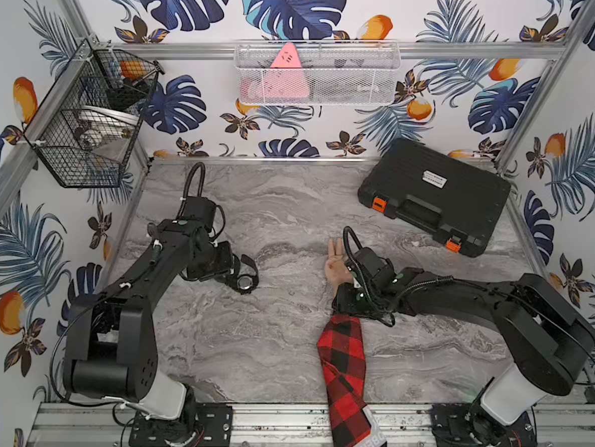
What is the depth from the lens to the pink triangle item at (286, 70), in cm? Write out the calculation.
Opposite edges: (286, 43), (286, 98)
Actual span ≈ 13.3 cm
Span in the image = 98 - 43 = 55 px
Focal length ≈ 370 px
Distance = focal length · actual span / span in the image = 370 · 13.3 / 55 = 89.5 cm
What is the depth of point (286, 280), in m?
0.97
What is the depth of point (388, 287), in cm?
67.5
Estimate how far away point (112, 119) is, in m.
0.81
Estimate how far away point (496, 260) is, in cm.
101.0
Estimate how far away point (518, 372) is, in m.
0.50
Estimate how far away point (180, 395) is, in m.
0.65
